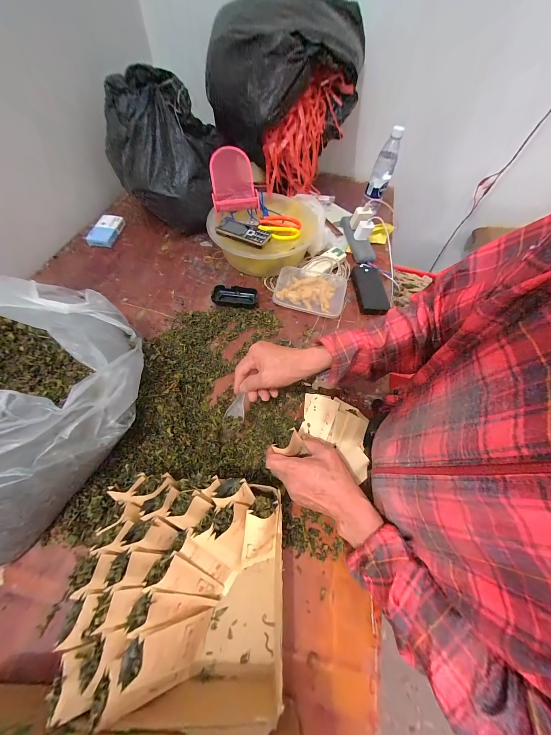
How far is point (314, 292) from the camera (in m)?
0.613
